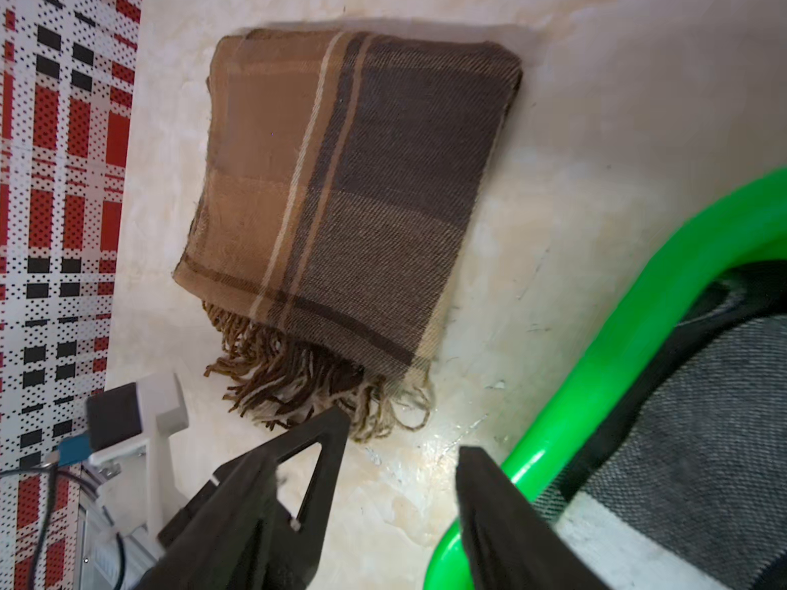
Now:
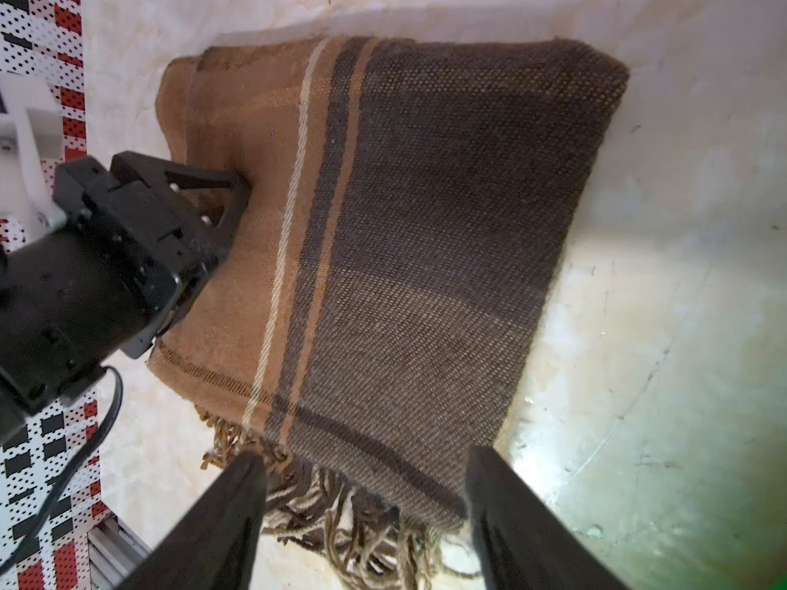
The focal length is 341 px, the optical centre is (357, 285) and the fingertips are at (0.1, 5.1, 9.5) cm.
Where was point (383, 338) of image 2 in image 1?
[364, 242]
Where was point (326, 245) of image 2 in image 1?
[329, 174]
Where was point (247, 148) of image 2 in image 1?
[276, 100]
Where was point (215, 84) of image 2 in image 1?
[258, 48]
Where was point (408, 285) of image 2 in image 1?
[384, 203]
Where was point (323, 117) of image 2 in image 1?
[335, 82]
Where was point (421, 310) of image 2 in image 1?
[392, 221]
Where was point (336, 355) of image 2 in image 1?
[329, 255]
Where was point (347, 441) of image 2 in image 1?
[331, 319]
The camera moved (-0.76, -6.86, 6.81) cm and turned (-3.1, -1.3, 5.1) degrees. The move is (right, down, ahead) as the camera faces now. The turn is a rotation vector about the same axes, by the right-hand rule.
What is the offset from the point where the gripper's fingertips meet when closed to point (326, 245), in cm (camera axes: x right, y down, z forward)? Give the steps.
Match in image 1: (329, 174)
Lens distortion: small, but non-square pixels can throw off triangulation
Depth ≈ 19.2 cm
Right of the camera ≈ -1.8 cm
Down from the camera ≈ -2.1 cm
From the fingertips = (right, down, depth) - fingertips = (-1.8, -2.1, 19.2) - (0.1, 5.1, 9.5) = (-1.9, -7.2, 9.7) cm
Between the fingers? no
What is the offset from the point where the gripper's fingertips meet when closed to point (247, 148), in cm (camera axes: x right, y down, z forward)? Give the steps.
Match in image 1: (276, 100)
Lens distortion: small, but non-square pixels can throw off triangulation
Depth ≈ 21.9 cm
Right of the camera ≈ -7.1 cm
Down from the camera ≈ -8.2 cm
From the fingertips = (right, down, depth) - fingertips = (-7.1, -8.2, 21.9) - (0.1, 5.1, 9.5) = (-7.2, -13.3, 12.4) cm
Between the fingers? no
